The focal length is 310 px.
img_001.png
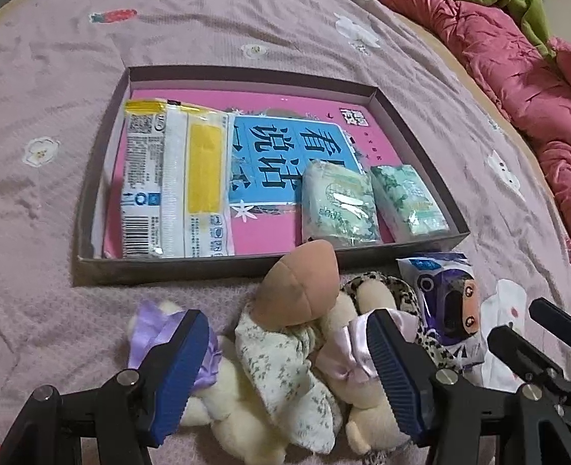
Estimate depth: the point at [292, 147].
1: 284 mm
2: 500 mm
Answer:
1
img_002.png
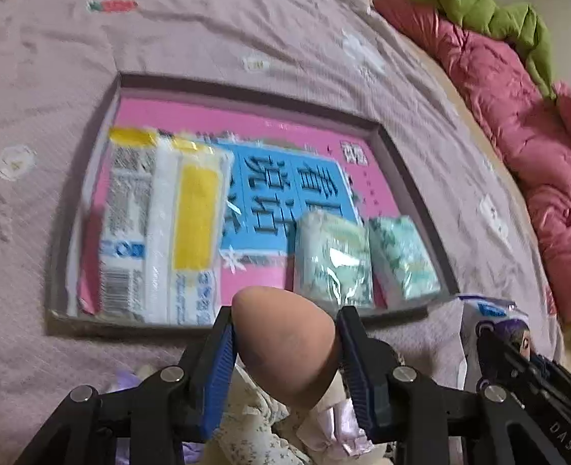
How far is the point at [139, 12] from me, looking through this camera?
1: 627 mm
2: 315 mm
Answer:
2
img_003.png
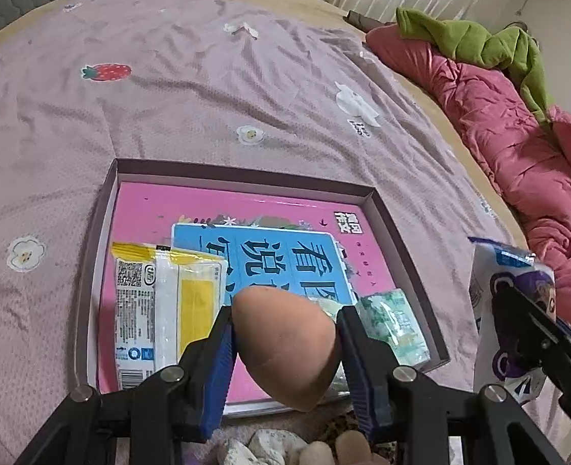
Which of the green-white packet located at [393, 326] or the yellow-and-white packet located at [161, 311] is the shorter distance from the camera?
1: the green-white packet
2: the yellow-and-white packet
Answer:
2
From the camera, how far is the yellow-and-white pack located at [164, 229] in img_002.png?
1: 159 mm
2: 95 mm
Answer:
1
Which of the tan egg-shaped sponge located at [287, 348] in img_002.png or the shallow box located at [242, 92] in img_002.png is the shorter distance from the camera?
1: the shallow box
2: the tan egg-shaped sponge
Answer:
2
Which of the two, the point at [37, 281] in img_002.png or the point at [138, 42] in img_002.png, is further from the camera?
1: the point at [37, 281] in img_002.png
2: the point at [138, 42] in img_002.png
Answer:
2
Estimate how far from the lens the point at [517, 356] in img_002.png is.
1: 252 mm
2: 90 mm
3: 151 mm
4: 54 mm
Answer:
3
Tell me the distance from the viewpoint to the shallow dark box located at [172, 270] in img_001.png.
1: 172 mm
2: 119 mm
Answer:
1
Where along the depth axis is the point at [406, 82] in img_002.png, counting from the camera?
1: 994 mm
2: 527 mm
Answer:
2
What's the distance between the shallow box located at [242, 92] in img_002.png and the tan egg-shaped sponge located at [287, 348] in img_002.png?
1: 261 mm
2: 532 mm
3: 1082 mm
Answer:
1
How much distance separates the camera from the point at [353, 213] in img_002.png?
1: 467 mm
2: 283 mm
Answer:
2
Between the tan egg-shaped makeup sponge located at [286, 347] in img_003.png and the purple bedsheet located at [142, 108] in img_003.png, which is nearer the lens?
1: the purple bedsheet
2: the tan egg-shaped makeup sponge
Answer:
2
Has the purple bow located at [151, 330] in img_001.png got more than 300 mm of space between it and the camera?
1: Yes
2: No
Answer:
2
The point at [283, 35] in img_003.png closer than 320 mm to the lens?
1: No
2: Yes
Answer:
1
